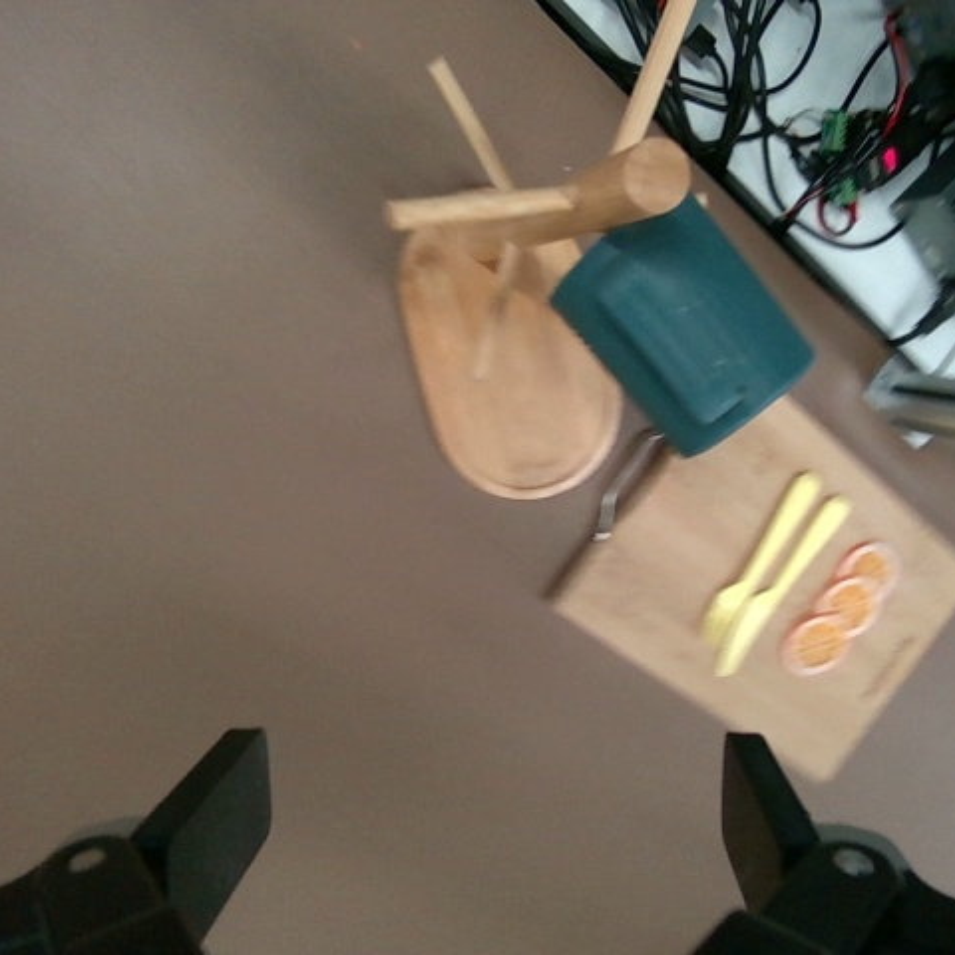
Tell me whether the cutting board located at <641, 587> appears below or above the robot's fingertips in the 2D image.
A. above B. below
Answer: A
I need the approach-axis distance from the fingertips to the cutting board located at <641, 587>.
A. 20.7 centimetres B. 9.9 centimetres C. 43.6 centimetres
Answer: C
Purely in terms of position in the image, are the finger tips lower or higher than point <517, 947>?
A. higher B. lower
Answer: A
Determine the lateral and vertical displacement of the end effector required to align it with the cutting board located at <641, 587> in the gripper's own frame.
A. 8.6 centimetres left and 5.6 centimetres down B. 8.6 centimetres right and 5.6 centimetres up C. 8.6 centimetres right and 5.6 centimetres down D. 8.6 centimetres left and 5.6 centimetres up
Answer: C
